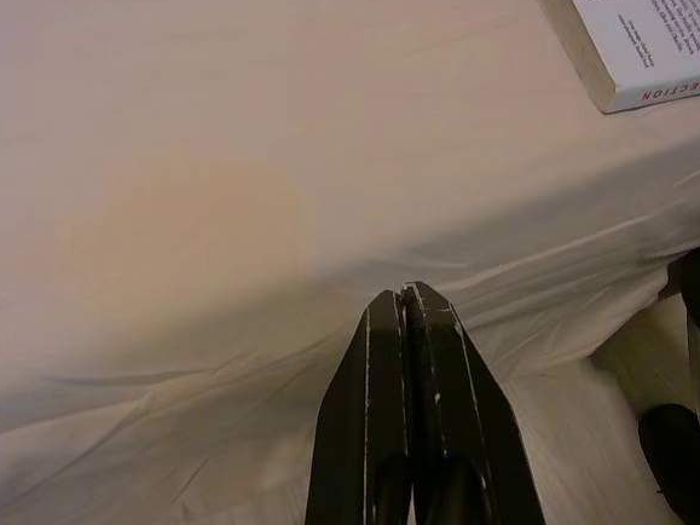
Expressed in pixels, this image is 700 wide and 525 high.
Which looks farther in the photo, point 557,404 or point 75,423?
point 557,404

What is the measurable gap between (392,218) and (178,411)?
0.373 feet

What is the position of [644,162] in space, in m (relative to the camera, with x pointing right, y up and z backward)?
(0.119, 0.040, -0.194)

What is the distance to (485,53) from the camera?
20.7 centimetres

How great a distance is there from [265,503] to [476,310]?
443mm

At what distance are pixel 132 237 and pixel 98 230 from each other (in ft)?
0.043

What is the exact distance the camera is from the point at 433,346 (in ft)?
0.253

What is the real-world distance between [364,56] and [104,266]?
13.3cm

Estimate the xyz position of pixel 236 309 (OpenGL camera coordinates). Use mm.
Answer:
(-40, -16, -178)

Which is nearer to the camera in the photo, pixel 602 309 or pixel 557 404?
pixel 602 309

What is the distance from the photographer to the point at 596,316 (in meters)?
0.331

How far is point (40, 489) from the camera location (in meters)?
0.205

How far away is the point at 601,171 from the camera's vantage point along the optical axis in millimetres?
191

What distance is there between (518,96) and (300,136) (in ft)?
0.295

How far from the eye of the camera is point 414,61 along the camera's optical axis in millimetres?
208

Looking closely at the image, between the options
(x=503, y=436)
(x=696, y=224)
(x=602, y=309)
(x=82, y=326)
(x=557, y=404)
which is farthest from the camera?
(x=557, y=404)

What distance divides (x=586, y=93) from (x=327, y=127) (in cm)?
10.7

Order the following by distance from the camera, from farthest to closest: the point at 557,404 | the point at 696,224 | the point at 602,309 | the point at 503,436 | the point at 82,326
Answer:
1. the point at 557,404
2. the point at 602,309
3. the point at 696,224
4. the point at 82,326
5. the point at 503,436

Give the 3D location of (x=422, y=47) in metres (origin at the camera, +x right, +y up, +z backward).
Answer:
(0.031, 0.092, -0.210)

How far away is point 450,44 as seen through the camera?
210 millimetres

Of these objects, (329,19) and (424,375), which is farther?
(329,19)

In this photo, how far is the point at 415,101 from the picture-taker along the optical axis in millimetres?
200

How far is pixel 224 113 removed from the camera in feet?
0.662
